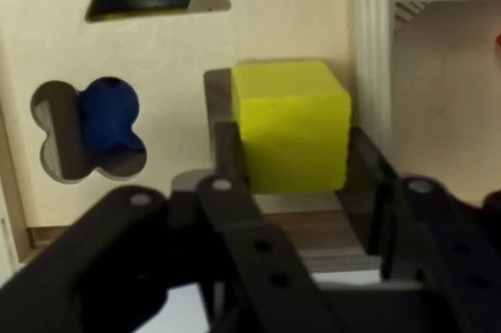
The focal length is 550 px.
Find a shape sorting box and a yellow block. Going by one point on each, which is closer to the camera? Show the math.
Shape sorting box: at (166, 48), depth ≈ 18.4 cm
Yellow block: at (294, 142), depth ≈ 15.7 cm
Comparison: 15.7 < 18.4
Answer: yellow block
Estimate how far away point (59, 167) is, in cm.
20.4
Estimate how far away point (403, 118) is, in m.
0.31
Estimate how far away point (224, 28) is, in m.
0.18
